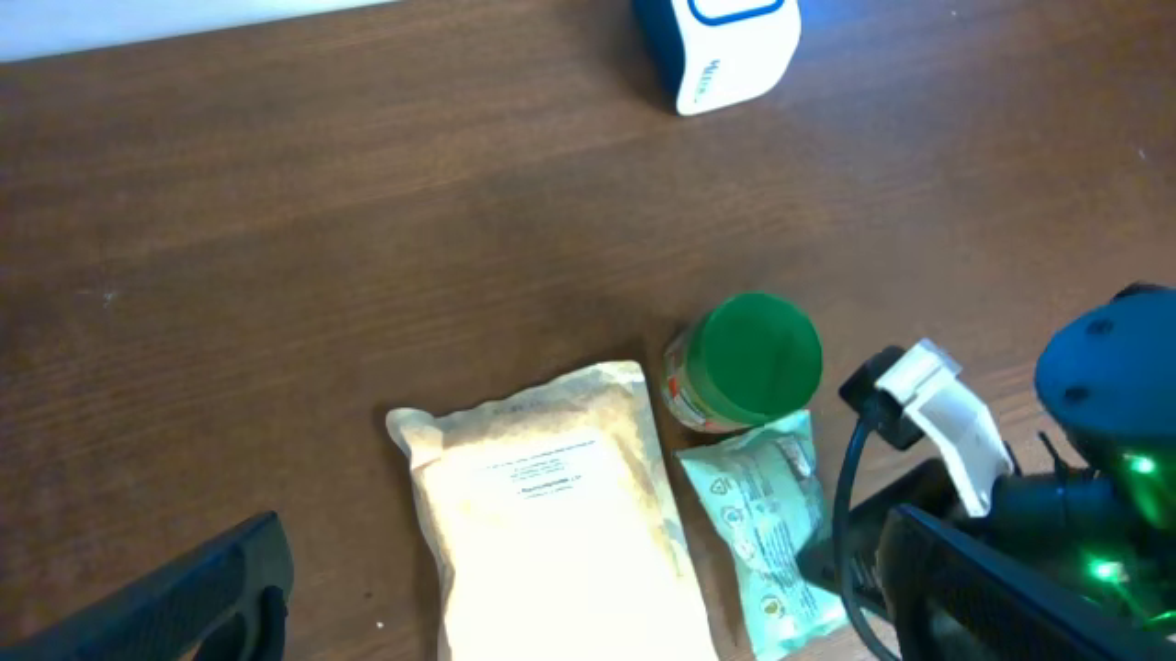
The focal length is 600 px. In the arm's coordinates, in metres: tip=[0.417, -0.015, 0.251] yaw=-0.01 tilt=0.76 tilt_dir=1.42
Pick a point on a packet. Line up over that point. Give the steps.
Packet: at (541, 485)
Spot straight below the gripper: (527, 520)
Offset right in the image ≈ 0.006 m
Offset up in the image ≈ 0.019 m
Image right, in the arm's axes = (cos(yaw), sin(yaw)) = (cos(-0.01), sin(-0.01)) = (1.000, -0.010)
Image up, in the arm's axes = (-sin(yaw), cos(yaw)) = (0.010, 1.000)
Move = offset right * image right + offset up * image up = 0.006 * (1.000, -0.010) + 0.019 * (0.010, 1.000) = (0.006, 0.019) m
New position = tip + move = (0.417, -0.015) + (0.006, 0.019) = (0.423, 0.004) m
Length of the move = sqrt(0.006^2 + 0.019^2) = 0.01992 m
Lined up before the move (within 0.02 m)? 0.01992 < 0.02, so yes
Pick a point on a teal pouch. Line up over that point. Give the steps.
Teal pouch: at (754, 470)
Spot straight below the gripper: (527, 520)
Offset right in the image ≈ 0.125 m
Offset up in the image ≈ 0.028 m
Image right, in the arm's axes = (cos(yaw), sin(yaw)) = (cos(-0.01), sin(-0.01)) = (1.000, -0.010)
Image up, in the arm's axes = (-sin(yaw), cos(yaw)) = (0.010, 1.000)
Move = offset right * image right + offset up * image up = 0.125 * (1.000, -0.010) + 0.028 * (0.010, 1.000) = (0.125, 0.027) m
New position = tip + move = (0.417, -0.015) + (0.125, 0.027) = (0.542, 0.012) m
Length of the move = sqrt(0.125^2 + 0.027^2) = 0.128 m
Lined up before the move (within 0.02 m)? 0.128 >= 0.02, so no
